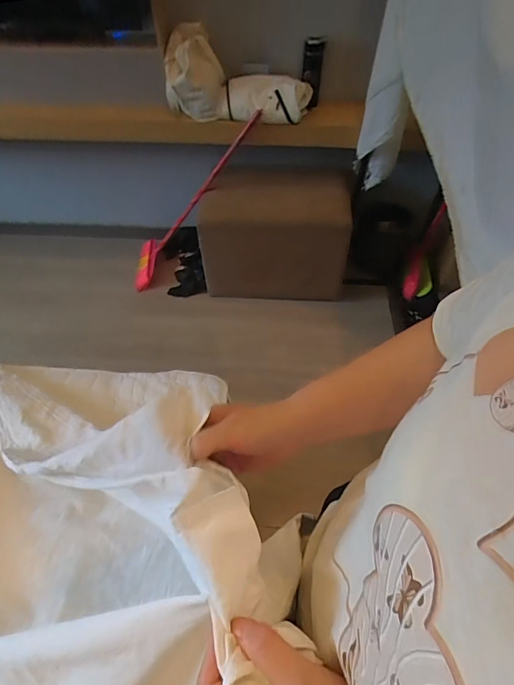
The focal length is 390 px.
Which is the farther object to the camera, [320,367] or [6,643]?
[320,367]

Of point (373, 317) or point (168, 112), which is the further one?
point (373, 317)

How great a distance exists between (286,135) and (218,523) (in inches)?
60.44

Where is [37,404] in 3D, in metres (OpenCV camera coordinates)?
(-0.443, 0.125, 0.788)

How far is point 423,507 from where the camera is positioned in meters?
0.178

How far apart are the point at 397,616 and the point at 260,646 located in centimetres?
10.1

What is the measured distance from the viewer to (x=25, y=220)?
200.4cm

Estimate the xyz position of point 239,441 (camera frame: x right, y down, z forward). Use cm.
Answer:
(-1.5, 8.4, 33.4)

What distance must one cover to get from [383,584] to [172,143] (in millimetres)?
1635

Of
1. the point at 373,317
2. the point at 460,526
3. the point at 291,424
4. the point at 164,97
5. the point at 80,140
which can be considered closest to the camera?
the point at 460,526

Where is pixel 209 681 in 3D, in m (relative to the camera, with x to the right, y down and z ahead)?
(-0.028, 0.198, 0.228)

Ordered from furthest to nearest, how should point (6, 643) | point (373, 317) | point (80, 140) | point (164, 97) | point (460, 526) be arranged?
1. point (373, 317)
2. point (80, 140)
3. point (164, 97)
4. point (6, 643)
5. point (460, 526)

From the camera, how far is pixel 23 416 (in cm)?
75.4

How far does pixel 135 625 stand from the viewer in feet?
0.985

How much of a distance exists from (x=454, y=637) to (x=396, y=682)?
3.9 centimetres

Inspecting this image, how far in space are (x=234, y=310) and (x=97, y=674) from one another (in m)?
1.545

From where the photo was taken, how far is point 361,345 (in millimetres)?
1728

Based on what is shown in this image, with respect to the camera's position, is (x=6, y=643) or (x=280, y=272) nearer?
(x=6, y=643)

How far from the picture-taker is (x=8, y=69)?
1257mm

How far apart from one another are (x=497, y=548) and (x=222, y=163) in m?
1.702

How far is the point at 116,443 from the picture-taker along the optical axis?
1.172 ft

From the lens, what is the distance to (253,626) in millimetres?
239

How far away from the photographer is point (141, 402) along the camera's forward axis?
870 mm
